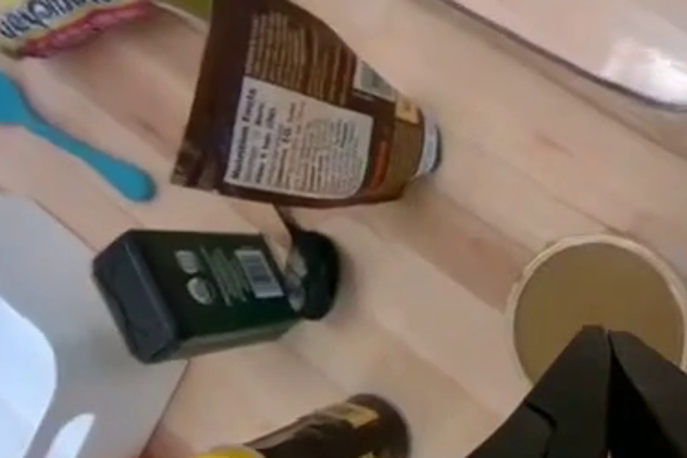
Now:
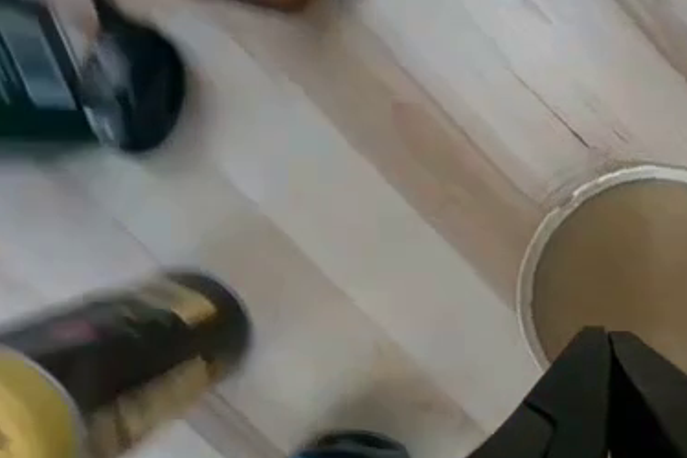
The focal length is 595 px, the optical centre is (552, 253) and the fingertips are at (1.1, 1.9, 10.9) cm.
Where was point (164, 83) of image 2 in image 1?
[324, 265]
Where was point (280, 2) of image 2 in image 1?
[383, 196]
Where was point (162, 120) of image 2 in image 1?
[328, 290]
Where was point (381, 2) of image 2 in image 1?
[448, 174]
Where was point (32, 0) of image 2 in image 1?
[255, 237]
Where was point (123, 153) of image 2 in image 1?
[314, 321]
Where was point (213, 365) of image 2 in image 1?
out of view
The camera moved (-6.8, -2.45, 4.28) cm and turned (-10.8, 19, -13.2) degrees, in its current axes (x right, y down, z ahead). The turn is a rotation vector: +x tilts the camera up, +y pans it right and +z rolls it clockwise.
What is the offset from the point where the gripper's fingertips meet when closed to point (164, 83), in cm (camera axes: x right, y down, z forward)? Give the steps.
In image 1: (324, 265)
Lens distortion: small
Without the rotation = (324, 265) rotated by (10.8, -19, 13.2) degrees = (64, 49)
Parallax in x = 64 - 164 = -100 px
Pixels from centre = 64 - 552 = -488 px
Depth = (focal length * move right - pixels from centre * move ahead) / parallax = (595 * (-6.8) - (-488) * 4.28) / (-100) = (-4046 - (-2088.64)) / (-100) = -1957.36 / (-100) = 19.6 cm
Right of the camera ≈ -12.9 cm
Down from the camera ≈ -5.7 cm
Offset = (right, down, depth) - fingertips = (-12.9, -5.7, 19.6) - (1.1, 1.9, 10.9) = (-14.0, -7.6, 8.7) cm
Between the fingers? no
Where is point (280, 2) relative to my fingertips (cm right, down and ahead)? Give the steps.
In image 1: (383, 196)
Lens distortion: small
Without the rotation = (383, 196) rotated by (10.8, -19, 13.2) degrees = (162, -13)
Parallax in x = 162 - 280 = -118 px
Pixels from centre = 162 - 552 = -390 px
Depth = (focal length * move right - pixels from centre * move ahead) / parallax = (595 * (-6.8) - (-390) * 4.28) / (-118) = (-4046 - (-1669.2)) / (-118) = -2376.8 / (-118) = 20.1 cm
Right of the camera = (x - centre x) * depth / focal length = (280 - 552) * 20.1 / 595 = -9.2 cm
Down from the camera = (y - centre y) * depth / focal length = (2 - 253) * 20.1 / 595 = -8.5 cm
Offset = (right, down, depth) - fingertips = (-9.2, -8.5, 20.1) - (1.1, 1.9, 10.9) = (-10.3, -10.4, 9.2) cm
Between the fingers? no
